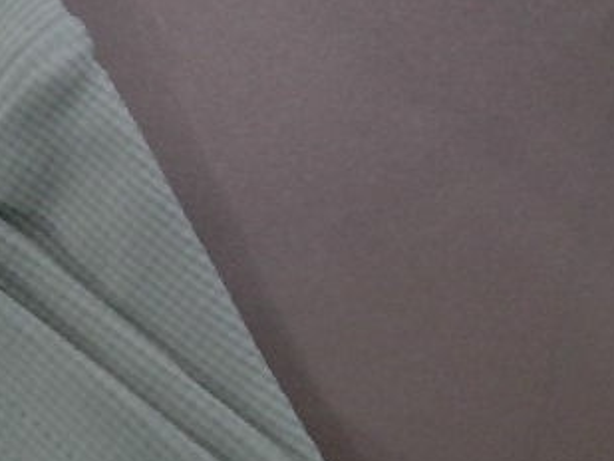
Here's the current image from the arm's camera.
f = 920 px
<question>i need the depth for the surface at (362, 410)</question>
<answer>Approx. 16.1 centimeters</answer>
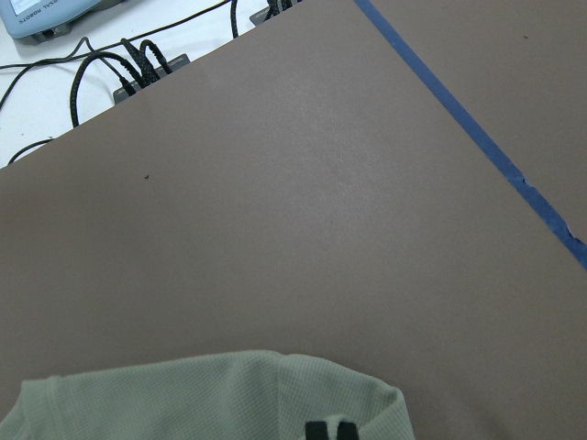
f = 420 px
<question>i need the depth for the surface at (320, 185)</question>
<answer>Approx. 29.1 centimeters</answer>
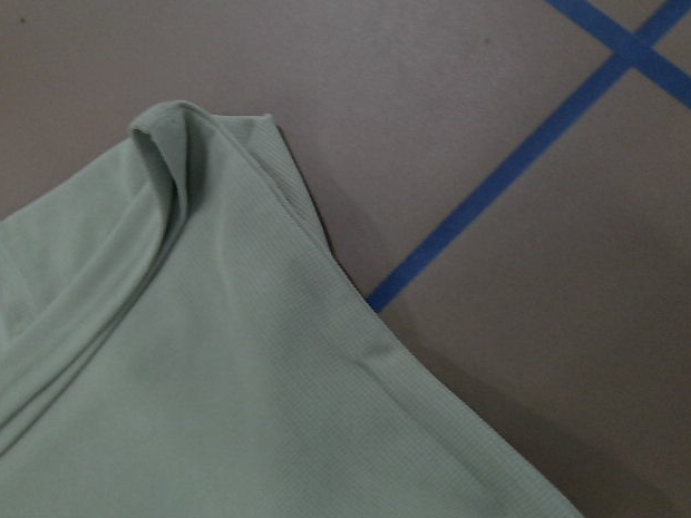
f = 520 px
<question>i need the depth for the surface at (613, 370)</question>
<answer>Approx. 21.2 centimeters</answer>
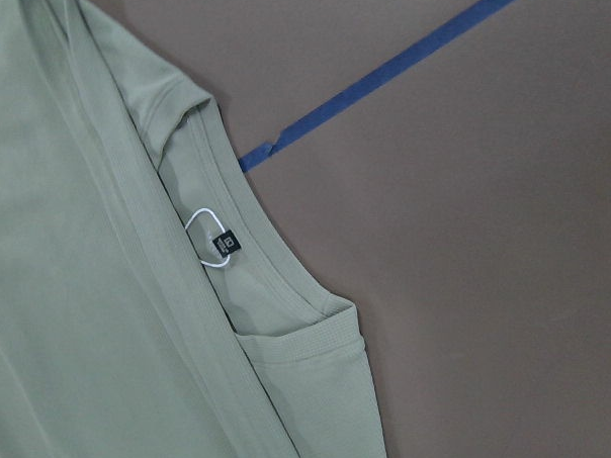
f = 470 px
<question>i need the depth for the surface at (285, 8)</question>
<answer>Approx. 28.1 centimeters</answer>
